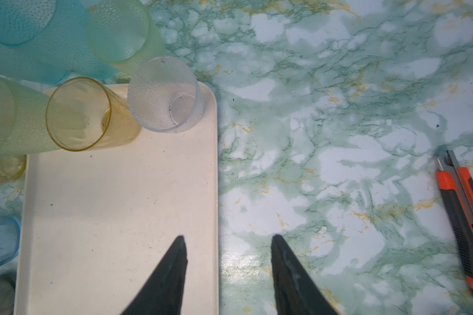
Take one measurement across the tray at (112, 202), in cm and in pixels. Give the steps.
Real size: about 27.3 cm
Opposite edges: (24, 199), (217, 199)
Size in pixels = 217 - 24 = 193 px
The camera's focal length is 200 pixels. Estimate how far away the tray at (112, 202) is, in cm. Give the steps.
Distance from the camera = focal length * real size / size in pixels = 200 * 27.3 / 193 = 28.3 cm
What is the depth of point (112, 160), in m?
0.28
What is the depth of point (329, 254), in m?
0.25
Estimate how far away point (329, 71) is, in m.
0.27
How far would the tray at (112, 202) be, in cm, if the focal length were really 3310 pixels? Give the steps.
Distance from the camera = focal length * real size / size in pixels = 3310 * 27.3 / 193 = 468.2 cm
